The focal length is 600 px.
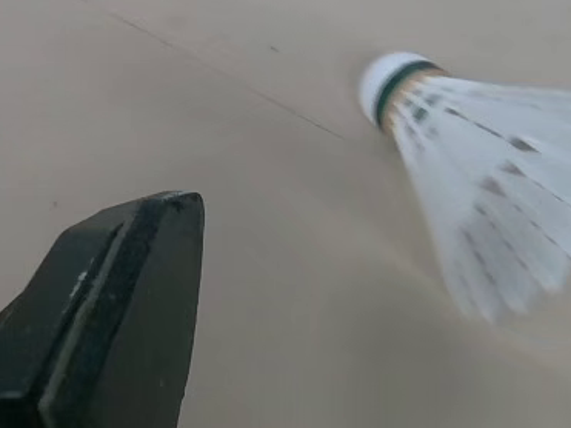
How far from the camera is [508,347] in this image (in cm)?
13.8

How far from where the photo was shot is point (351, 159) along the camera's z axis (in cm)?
17.7

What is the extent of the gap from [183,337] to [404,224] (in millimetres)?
91

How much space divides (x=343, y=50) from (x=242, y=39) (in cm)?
3.5

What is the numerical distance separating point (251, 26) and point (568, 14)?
135mm

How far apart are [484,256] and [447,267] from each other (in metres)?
0.010

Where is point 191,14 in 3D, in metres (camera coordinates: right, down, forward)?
(-0.033, -0.070, 0.210)

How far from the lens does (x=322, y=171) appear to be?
0.173 metres

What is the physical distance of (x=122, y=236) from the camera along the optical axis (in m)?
0.075

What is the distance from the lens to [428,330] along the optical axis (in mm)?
142

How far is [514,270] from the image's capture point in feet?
0.476

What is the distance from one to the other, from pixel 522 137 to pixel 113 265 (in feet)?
0.367

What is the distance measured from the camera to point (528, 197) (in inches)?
5.56

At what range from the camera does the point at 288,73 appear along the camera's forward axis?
0.197 meters

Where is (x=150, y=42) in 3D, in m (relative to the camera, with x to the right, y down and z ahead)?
(-0.045, -0.057, 0.199)

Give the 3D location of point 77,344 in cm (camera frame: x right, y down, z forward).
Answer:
(-2.0, 1.2, 6.2)

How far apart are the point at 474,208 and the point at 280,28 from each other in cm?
10.3

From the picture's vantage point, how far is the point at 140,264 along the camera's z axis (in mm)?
72
